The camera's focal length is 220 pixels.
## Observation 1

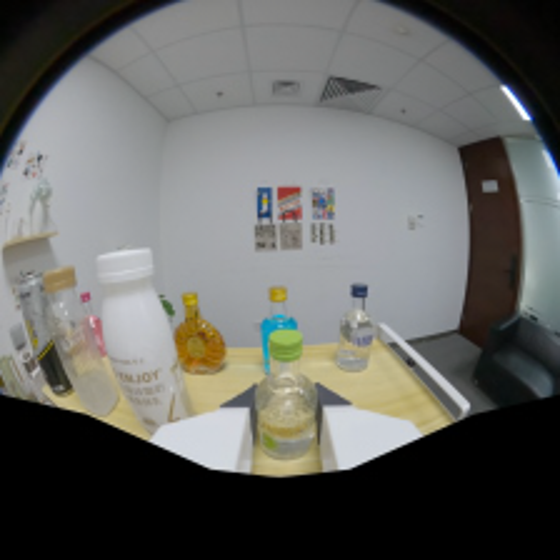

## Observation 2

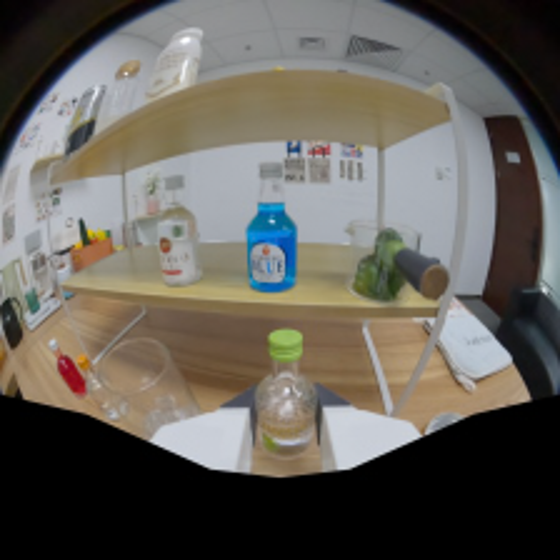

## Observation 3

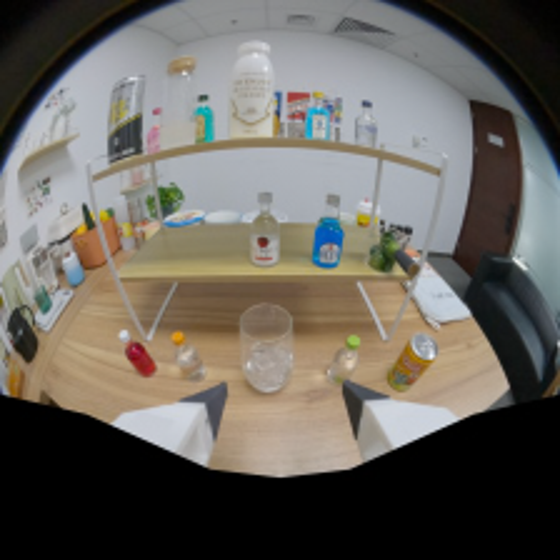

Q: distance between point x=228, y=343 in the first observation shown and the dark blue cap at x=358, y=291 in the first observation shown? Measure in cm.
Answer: roughly 203.6 cm
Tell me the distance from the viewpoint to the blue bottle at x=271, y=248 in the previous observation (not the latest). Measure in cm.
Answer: roughly 15.5 cm
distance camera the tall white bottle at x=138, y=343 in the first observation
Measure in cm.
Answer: roughly 10.2 cm
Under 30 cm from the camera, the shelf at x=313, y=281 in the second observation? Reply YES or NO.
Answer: YES
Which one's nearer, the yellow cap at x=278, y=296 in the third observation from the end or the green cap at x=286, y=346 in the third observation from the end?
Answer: the green cap
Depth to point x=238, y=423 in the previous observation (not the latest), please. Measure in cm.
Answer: roughly 7.7 cm
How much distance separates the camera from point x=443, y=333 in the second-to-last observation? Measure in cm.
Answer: roughly 31.0 cm
